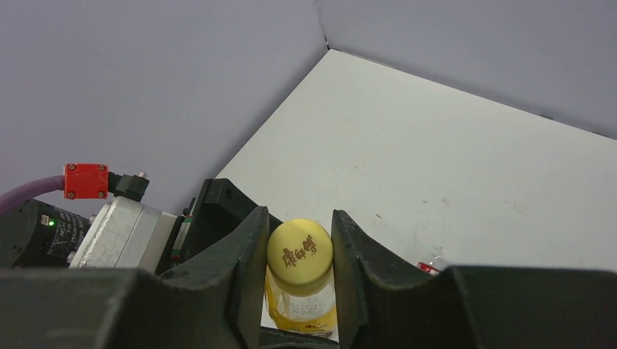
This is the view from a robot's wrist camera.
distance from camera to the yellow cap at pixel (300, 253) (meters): 0.126
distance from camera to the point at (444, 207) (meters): 0.594
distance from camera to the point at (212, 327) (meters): 0.058
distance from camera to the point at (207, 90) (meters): 0.680
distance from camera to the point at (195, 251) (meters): 0.200
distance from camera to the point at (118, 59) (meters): 0.522
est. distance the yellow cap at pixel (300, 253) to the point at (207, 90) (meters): 0.629
